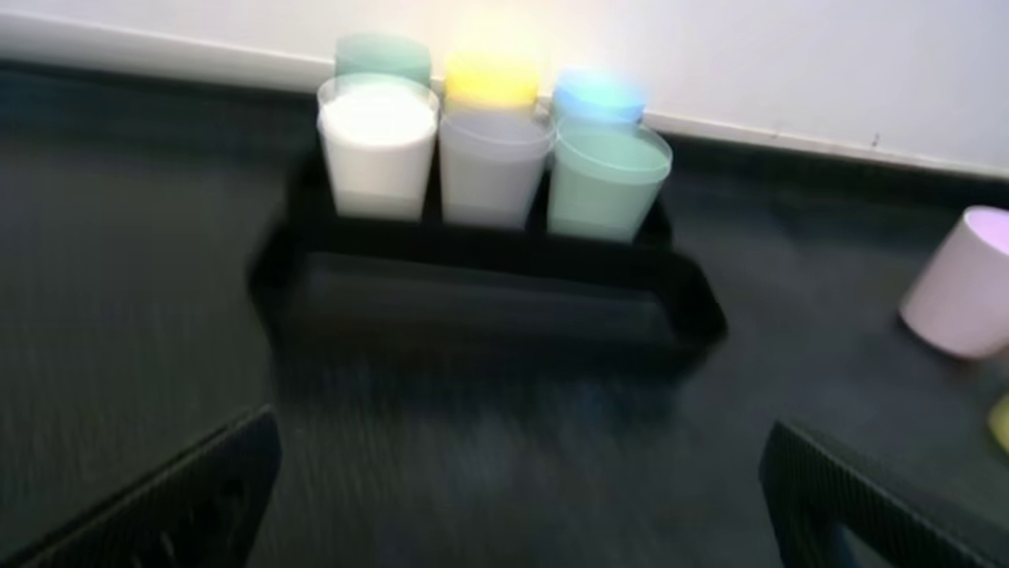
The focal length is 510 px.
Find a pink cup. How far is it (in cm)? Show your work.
Position in the image: (962, 284)
Edges: (953, 229), (953, 355)
Apparent size = 355 − 229 = 126 px
Physical size ≈ 9.3 cm
Distance from the camera = focal length × physical size ÷ apparent size = 510 × 9.3 ÷ 126 = 37.6 cm
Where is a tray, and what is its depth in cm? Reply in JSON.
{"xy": [489, 300], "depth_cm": 33.0}
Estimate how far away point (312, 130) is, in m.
0.450
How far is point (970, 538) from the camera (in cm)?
5.5
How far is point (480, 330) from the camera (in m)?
0.268
